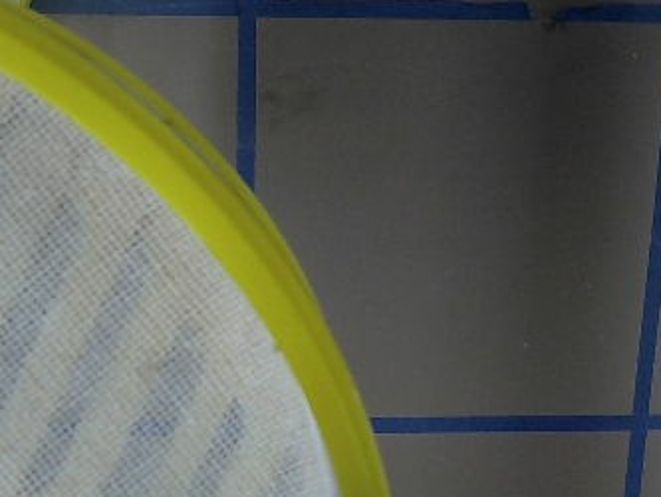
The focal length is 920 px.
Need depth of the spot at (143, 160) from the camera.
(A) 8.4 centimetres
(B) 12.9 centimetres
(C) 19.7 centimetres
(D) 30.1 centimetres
B
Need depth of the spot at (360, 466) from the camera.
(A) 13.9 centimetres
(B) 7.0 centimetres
A
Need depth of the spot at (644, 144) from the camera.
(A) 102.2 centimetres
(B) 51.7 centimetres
B
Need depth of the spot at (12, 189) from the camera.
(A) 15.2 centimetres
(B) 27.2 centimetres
A
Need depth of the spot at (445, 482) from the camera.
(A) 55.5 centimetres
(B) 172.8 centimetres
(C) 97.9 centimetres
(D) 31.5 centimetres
A
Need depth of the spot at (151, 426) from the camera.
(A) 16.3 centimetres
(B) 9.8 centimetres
A
